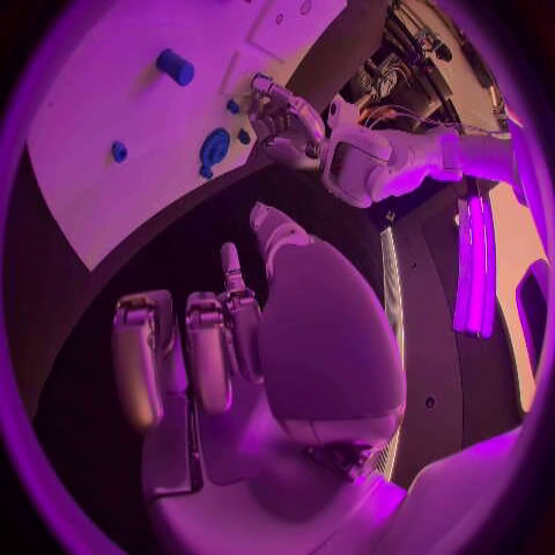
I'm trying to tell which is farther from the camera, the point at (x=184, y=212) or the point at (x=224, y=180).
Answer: The point at (x=224, y=180) is further.
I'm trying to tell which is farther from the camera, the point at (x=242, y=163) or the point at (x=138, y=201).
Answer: The point at (x=242, y=163) is further.
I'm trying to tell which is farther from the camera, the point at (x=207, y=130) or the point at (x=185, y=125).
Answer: The point at (x=207, y=130) is further.
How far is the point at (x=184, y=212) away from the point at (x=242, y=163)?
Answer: That's roughly 178mm.
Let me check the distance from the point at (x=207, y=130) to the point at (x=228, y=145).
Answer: The distance is about 53mm.
